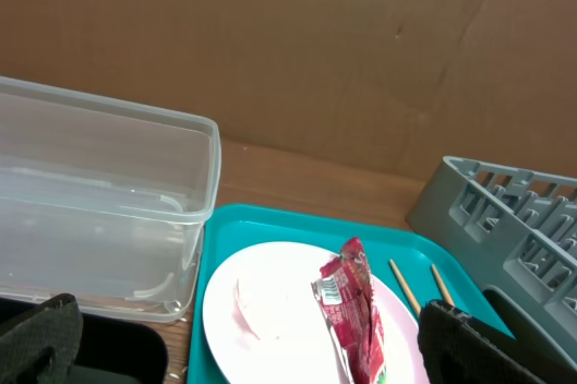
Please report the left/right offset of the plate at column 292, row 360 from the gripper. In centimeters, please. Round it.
3 to the right
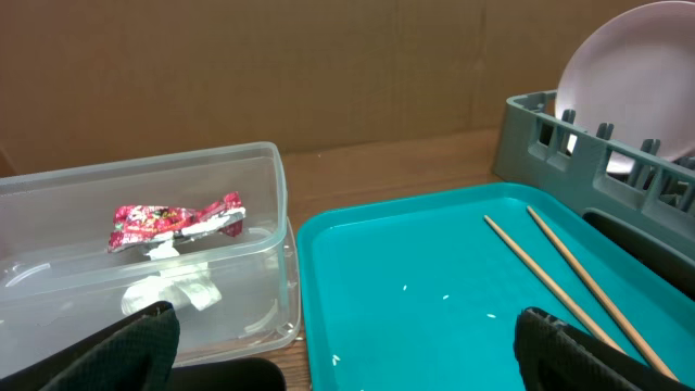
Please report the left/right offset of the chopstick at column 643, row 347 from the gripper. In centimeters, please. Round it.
22 to the right
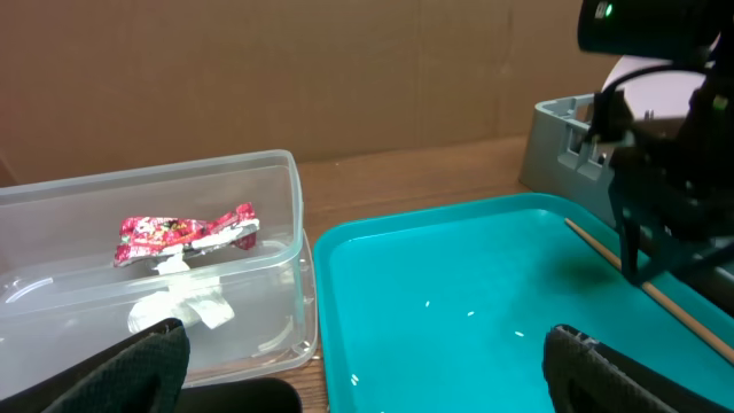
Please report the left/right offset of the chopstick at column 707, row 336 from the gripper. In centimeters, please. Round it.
26 to the right
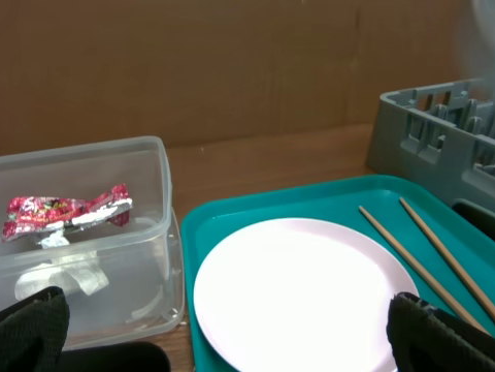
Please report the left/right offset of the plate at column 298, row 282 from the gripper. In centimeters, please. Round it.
6 to the right
